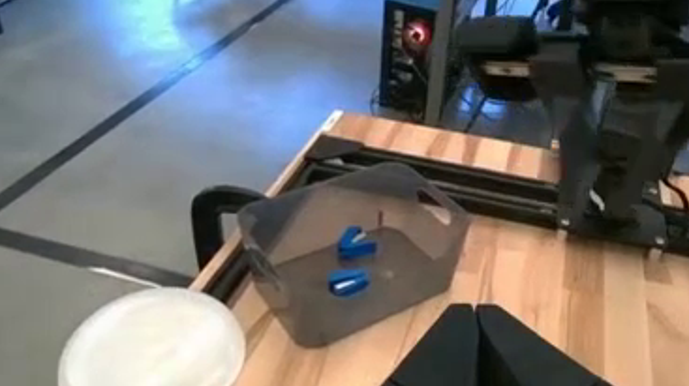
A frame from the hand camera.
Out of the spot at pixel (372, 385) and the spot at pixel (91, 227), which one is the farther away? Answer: The spot at pixel (91, 227).
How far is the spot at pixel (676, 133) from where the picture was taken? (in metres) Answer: 0.29 meters.
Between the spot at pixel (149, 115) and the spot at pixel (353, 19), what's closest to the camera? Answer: The spot at pixel (149, 115).
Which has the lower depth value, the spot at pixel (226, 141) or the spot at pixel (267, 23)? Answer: The spot at pixel (226, 141).
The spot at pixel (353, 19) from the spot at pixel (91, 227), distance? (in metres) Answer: 2.18 meters.
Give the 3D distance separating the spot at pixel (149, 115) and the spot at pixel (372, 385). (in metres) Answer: 2.36 meters.
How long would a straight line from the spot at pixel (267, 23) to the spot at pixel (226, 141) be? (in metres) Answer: 1.32 meters.
